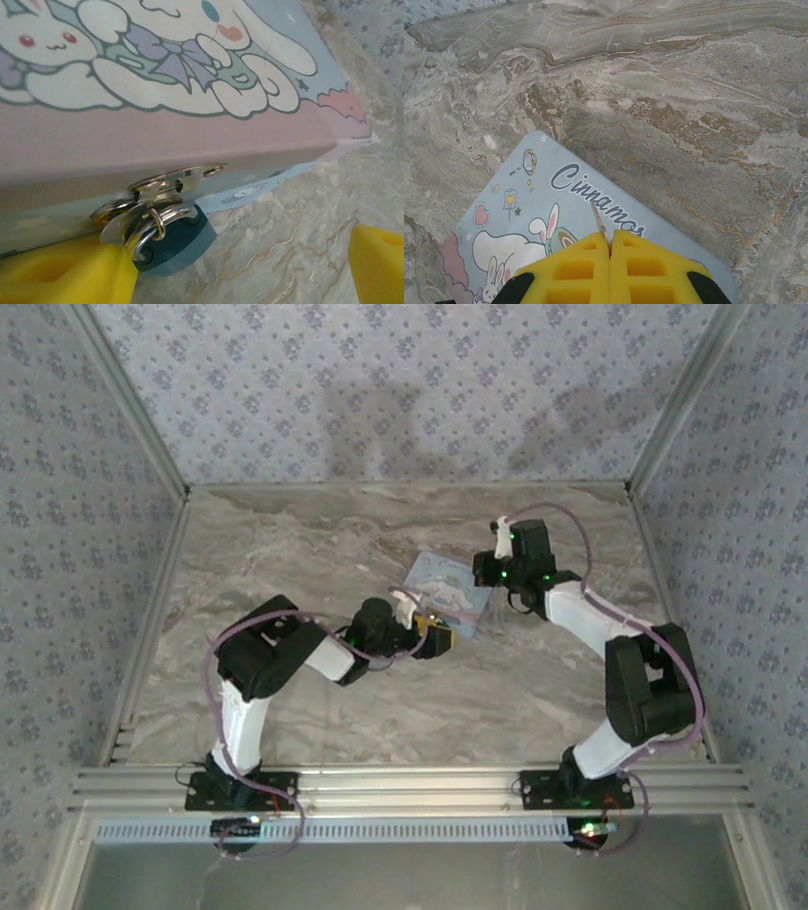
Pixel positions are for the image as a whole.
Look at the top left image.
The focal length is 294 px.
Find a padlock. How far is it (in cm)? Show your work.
Position in the image: (178, 243)
Endpoints: (144, 271), (209, 221)
Apparent span = sqrt((209 - 144)**2 + (271 - 221)**2) = 82 px
Real span ~ 2.1 cm
Distance from the camera = focal length * real span / apparent span = 294 * 2.1 / 82 = 7.5 cm
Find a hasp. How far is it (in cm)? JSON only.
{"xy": [168, 179], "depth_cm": 5.6}
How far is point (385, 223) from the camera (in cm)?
23.6
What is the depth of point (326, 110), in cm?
9.0
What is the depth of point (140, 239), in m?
0.069
